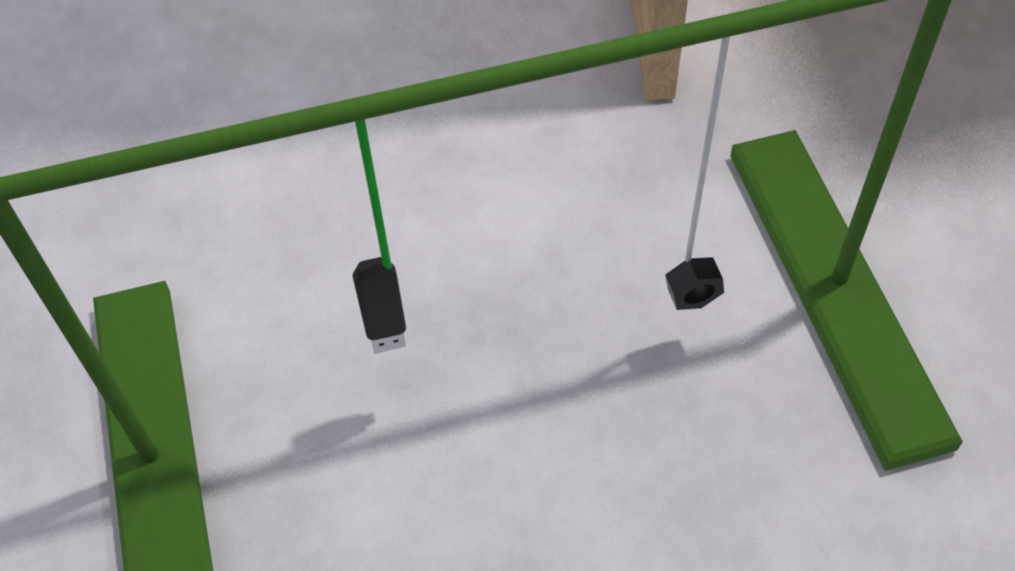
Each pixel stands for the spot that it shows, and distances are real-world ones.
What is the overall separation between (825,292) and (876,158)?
0.080 metres

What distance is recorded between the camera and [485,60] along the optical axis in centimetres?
59.3

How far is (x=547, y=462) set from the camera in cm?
47.7

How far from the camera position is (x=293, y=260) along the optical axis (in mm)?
532

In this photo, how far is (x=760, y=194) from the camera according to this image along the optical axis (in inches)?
20.90

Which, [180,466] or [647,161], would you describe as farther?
[647,161]

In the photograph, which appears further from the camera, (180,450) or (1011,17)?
(1011,17)

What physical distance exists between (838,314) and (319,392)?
0.690 feet

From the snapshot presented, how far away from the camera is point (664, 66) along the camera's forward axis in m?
0.554

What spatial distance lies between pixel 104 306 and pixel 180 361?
0.040 meters

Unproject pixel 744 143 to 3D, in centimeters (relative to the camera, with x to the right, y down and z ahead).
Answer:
(10.4, -6.2, 54.5)

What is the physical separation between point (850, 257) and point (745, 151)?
8.0 centimetres

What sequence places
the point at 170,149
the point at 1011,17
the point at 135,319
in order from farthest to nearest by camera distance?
1. the point at 1011,17
2. the point at 135,319
3. the point at 170,149

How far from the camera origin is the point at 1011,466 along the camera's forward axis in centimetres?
47.1

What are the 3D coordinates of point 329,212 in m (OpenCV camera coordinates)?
(-0.078, -0.032, 0.545)

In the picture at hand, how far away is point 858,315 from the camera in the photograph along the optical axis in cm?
49.5

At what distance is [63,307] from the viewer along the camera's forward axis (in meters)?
0.378
